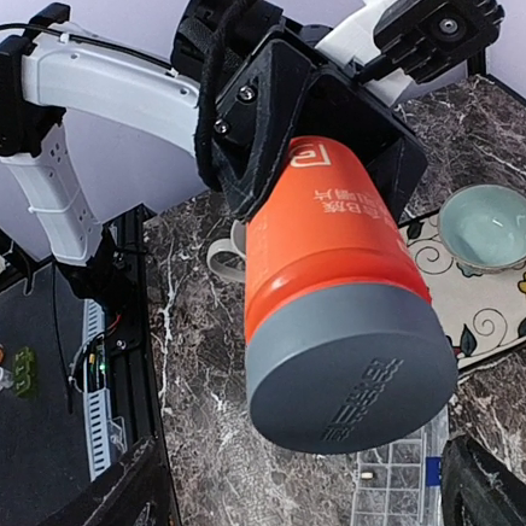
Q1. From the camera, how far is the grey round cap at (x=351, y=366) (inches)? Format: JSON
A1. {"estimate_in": 3.3}

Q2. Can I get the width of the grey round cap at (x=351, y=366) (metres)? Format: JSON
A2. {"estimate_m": 0.046}

